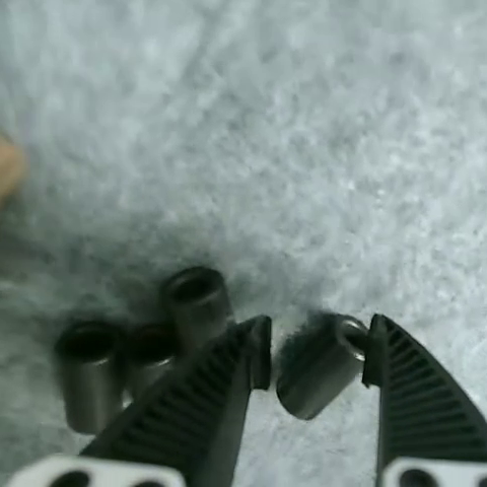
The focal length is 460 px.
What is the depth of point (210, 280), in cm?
13.4
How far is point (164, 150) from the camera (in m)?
0.12
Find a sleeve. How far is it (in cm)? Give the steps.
Position in the image: (316, 373)
Edges: (294, 335), (344, 388)
Size in pixels = √((344 - 294)² + (388 - 335)²) = 73 px
True size ≈ 2.4 cm
Depth = focal length · true size / size in pixels = 460 · 2.4 / 73 = 15.1 cm
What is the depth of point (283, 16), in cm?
9.9
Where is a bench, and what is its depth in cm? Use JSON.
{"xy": [421, 152], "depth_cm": 11.7}
